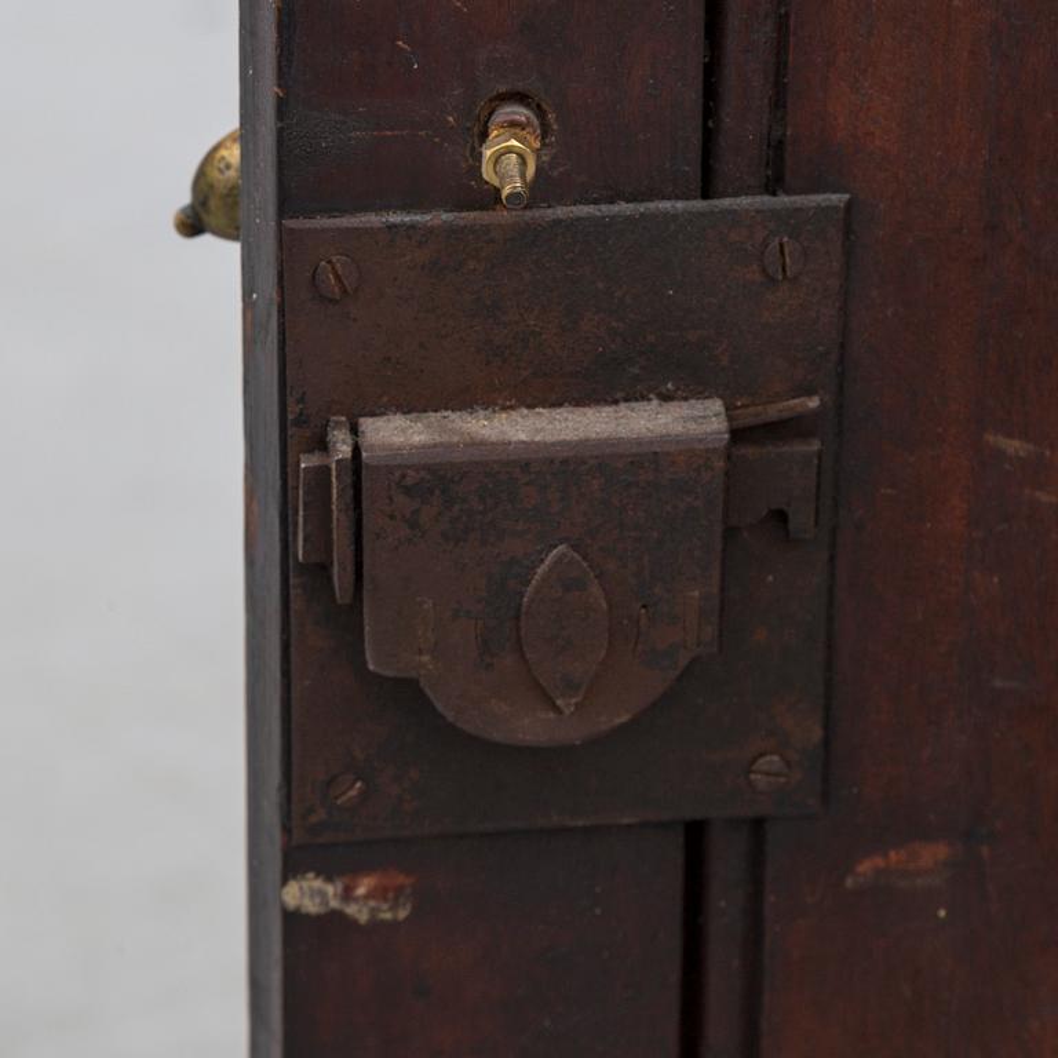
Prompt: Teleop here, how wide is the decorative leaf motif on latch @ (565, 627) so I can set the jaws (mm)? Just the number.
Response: 16

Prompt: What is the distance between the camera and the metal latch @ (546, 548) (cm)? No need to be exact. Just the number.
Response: 59

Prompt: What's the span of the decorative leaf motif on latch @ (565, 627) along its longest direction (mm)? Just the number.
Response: 30

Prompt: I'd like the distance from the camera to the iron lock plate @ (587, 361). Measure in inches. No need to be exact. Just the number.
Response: 23

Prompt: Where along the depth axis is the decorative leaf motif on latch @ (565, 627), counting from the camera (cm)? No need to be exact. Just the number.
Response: 60

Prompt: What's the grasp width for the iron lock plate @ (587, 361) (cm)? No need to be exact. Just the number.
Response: 10

